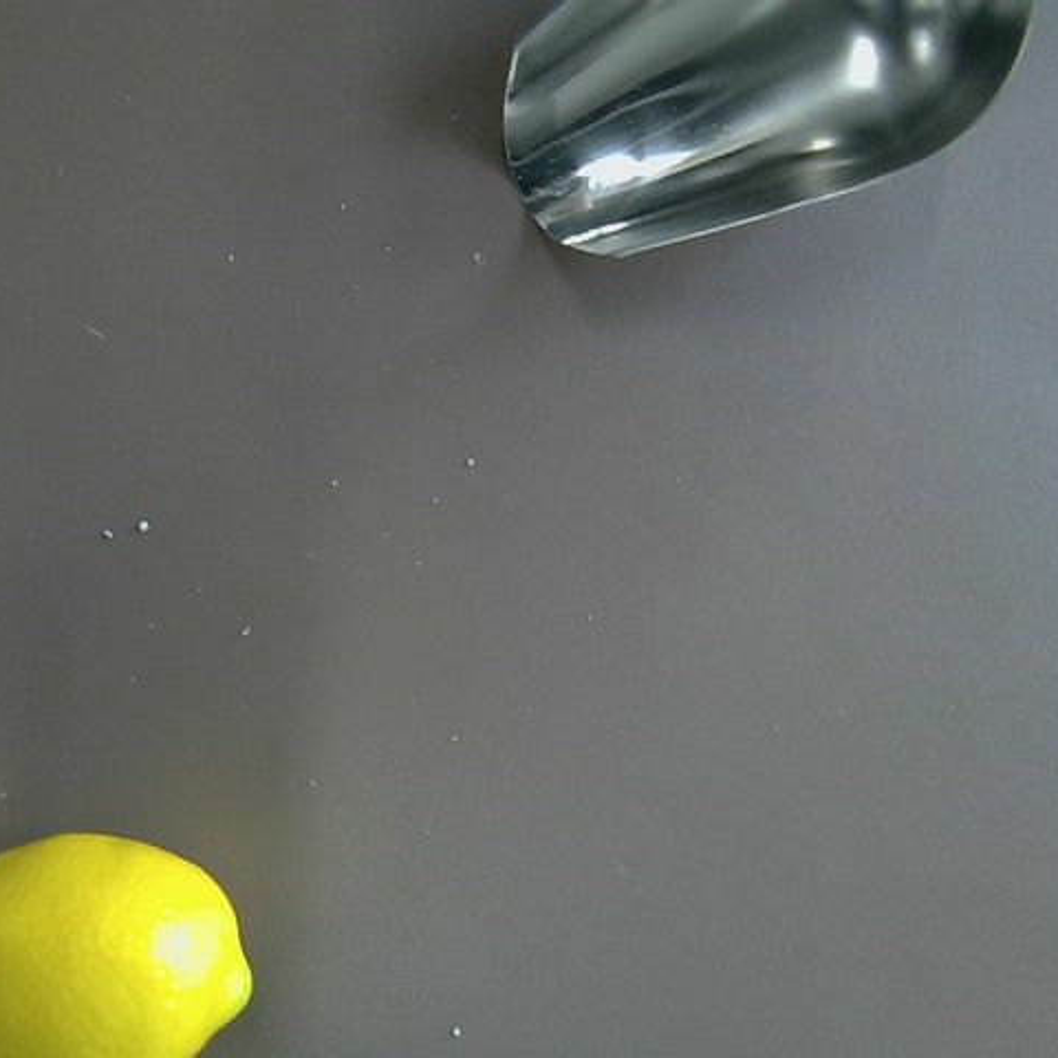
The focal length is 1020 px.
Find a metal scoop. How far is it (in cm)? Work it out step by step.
Position in the image: (748, 100)
Edge pixels: (503, 128), (968, 128)
Apparent span = 968 − 503 = 465 px
True span ≈ 13.4 cm
Depth = focal length × true span ÷ apparent span = 1020 × 13.4 ÷ 465 = 29.4 cm
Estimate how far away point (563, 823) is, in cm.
33.2
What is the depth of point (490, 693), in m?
0.329
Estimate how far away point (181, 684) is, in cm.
32.4
